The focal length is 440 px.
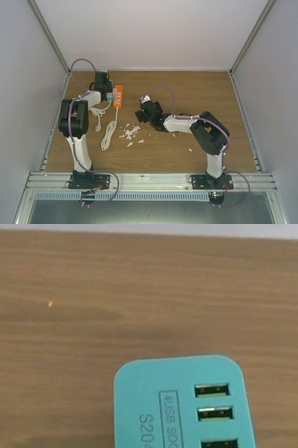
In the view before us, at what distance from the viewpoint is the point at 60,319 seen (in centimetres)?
22.1

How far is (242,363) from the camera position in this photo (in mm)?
203

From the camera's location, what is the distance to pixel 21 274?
23.8 cm

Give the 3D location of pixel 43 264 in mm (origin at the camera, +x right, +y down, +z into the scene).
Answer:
(-57, -38, 241)

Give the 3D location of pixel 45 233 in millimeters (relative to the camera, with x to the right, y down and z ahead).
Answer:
(-58, -57, 253)

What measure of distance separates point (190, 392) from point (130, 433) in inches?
0.92

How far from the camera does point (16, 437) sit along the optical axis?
0.610 ft

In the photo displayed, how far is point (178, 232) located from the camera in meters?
0.260

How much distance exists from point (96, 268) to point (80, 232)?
0.028 meters

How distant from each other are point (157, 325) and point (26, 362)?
6.5 centimetres

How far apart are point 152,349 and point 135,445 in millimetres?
81

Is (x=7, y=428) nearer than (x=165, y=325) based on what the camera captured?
Yes

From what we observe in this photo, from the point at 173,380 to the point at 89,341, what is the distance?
0.258 ft

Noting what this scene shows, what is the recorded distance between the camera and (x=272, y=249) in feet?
0.793

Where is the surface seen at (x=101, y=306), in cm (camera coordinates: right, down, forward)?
(-2.4, -1.5, 22.4)

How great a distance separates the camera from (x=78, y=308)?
0.224m

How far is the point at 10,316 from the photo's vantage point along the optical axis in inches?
8.78

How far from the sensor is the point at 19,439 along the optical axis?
0.609 ft

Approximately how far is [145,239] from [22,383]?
0.104 m
